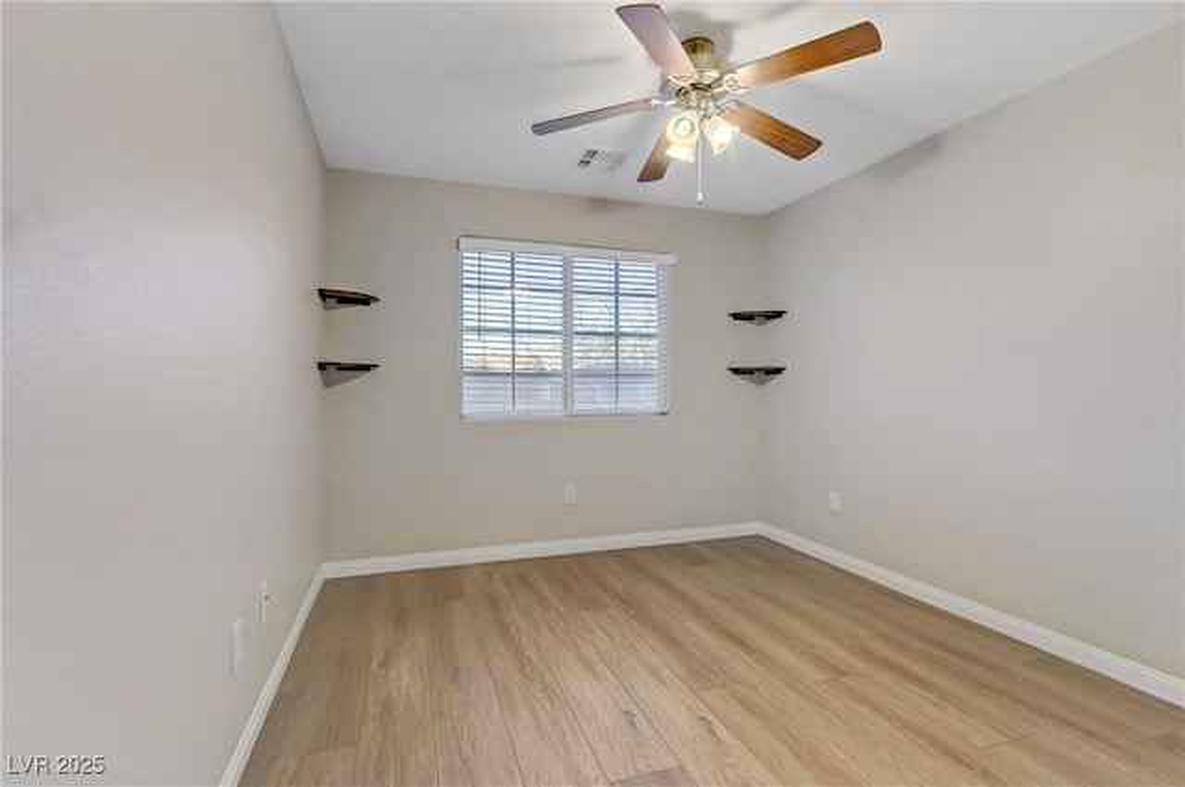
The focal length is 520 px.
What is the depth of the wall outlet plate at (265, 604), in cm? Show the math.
Endpoints: (266, 579), (263, 627)
Physical span ≈ 16.6 cm
Span in the image = √((266 − 263)² + (627 − 579)²) = 48 px
Depth = focal length × physical span ÷ span in the image = 520 × 16.6 ÷ 48 = 179.8 cm
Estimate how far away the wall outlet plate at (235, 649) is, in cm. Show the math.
Endpoints: (237, 617), (234, 674)
Physical span ≈ 16.6 cm
Span in the image = √((237 − 234)² + (674 − 617)²) = 57 px
Depth = focal length × physical span ÷ span in the image = 520 × 16.6 ÷ 57 = 151.4 cm
